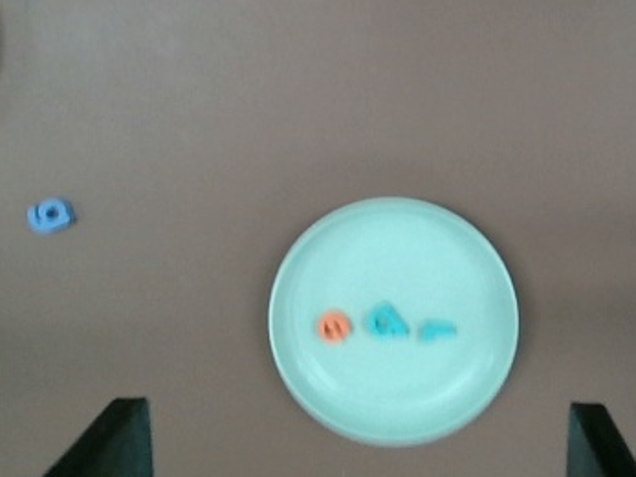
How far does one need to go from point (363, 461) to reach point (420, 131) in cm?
28.4

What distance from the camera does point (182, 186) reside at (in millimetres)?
602

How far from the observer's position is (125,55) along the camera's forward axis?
0.587 metres

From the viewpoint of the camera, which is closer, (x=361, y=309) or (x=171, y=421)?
(x=361, y=309)

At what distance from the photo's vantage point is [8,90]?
60.8cm

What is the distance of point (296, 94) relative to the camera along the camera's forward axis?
57.2cm

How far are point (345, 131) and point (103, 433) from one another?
0.451 metres

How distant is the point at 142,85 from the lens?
0.590m

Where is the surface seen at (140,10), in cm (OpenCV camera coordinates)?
(-14.3, -18.5, 57.8)

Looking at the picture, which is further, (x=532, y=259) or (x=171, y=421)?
(x=171, y=421)

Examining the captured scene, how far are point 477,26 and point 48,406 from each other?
0.484 m

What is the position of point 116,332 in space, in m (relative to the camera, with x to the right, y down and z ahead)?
(-0.167, 0.077, 0.636)

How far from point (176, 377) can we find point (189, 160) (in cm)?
18.5

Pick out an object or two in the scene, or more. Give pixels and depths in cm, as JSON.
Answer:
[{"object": "green plate", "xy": [394, 395], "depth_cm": 60.2}]

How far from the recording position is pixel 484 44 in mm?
541

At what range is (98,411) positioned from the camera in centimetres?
65.3

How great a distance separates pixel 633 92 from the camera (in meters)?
0.530

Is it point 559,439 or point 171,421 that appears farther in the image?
point 171,421
